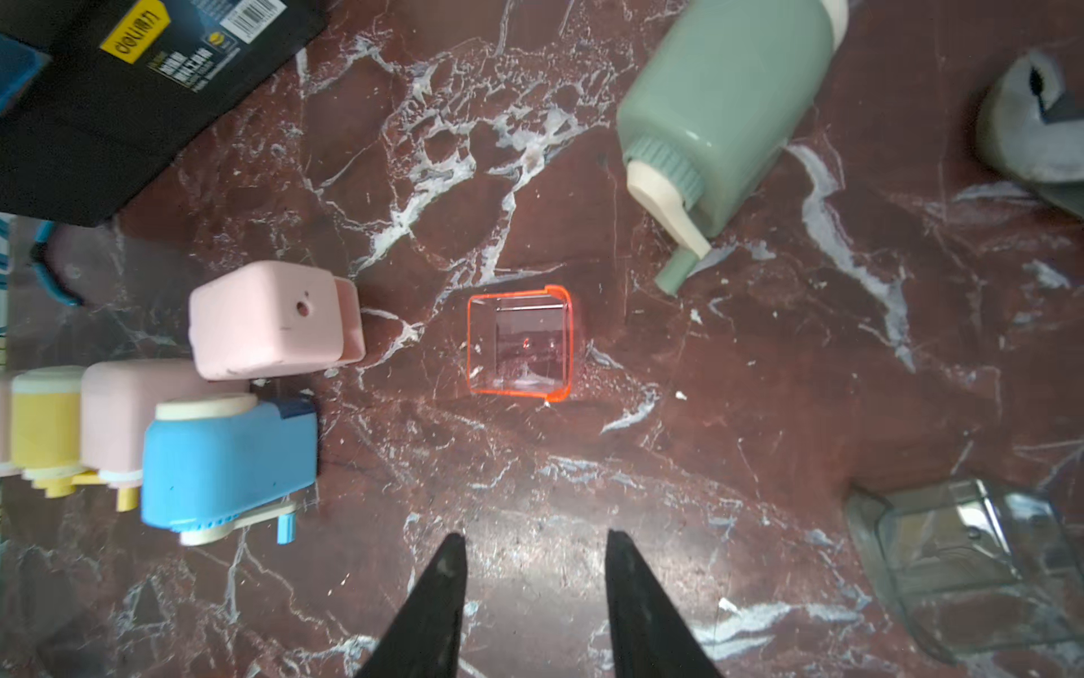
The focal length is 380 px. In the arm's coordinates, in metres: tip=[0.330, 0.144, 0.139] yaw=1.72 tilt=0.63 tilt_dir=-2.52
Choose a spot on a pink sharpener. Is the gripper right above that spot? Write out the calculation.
Pink sharpener: pixel (272, 318)
Where the gripper would land: (604, 450)
Offset right in the picture ≈ -0.161 m
Offset up in the picture ≈ 0.066 m
Picture right, in the arm's axes = (cos(yaw), sin(yaw)) = (cos(1.72), sin(1.72)) = (-0.149, 0.989)
Picture up, in the arm's axes = (-sin(yaw), cos(yaw)) = (-0.989, -0.149)
Move = offset right × picture right + offset up × picture up = -0.161 × (-0.149, 0.989) + 0.066 × (-0.989, -0.149) = (-0.041, -0.169) m
Goal = tip + move = (0.330, 0.144) + (-0.041, -0.169) = (0.289, -0.025) m
Length of the move = √((-0.041)² + (-0.169)²) = 0.174 m
Lined up (within 0.02 m)? 0.174 ≥ 0.02, so no
